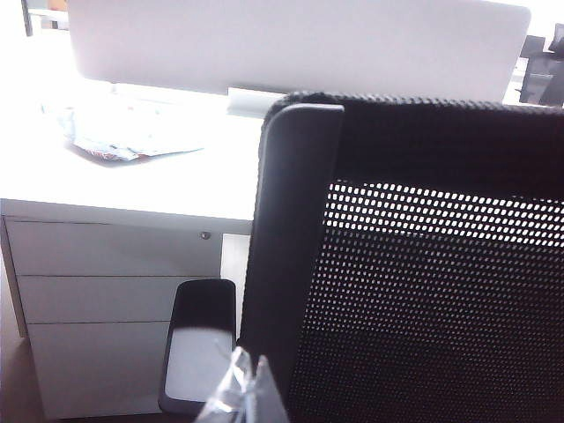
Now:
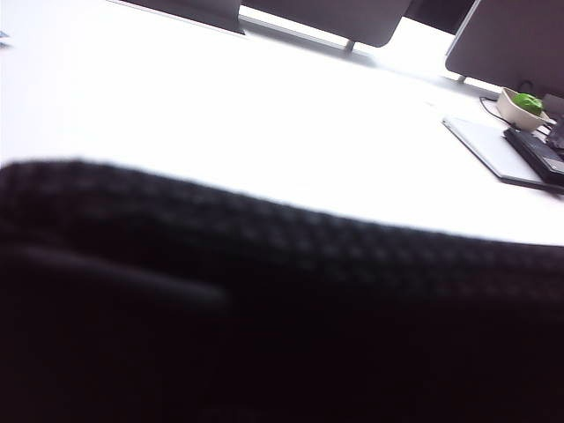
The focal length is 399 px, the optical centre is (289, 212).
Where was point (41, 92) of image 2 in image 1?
[215, 166]
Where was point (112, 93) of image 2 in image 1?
[255, 164]
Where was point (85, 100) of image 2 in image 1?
[240, 169]
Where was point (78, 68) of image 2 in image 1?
[234, 153]
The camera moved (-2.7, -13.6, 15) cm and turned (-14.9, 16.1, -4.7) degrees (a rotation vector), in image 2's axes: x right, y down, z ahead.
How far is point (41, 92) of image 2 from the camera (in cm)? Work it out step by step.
Same point in image 1: (215, 166)
Lens distortion: small
Corrected for the turn = (215, 166) rotated by (14.9, -16.1, 4.7) degrees = (88, 31)
Shift in y = 31 - 92 = -61 px
Pixels from centre = 31 - 212 = -181 px
Depth = (focal length * move down - pixels from centre * move ahead) / shift = (399 * (-13.6) - (-181) * 15) / (-61) = (-5426.4 - (-2715)) / (-61) = -2711.4 / (-61) = 44.4 cm
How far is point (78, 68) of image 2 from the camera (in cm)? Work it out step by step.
Same point in image 1: (234, 153)
Lens distortion: small
Corrected for the turn = (234, 153) rotated by (14.9, -16.1, 4.7) degrees = (112, 19)
Shift in y = 19 - 68 = -49 px
Pixels from centre = 19 - 212 = -193 px
Depth = (focal length * move down - pixels from centre * move ahead) / shift = (399 * (-13.6) - (-193) * 15) / (-49) = (-5426.4 - (-2895)) / (-49) = -2531.4 / (-49) = 51.7 cm
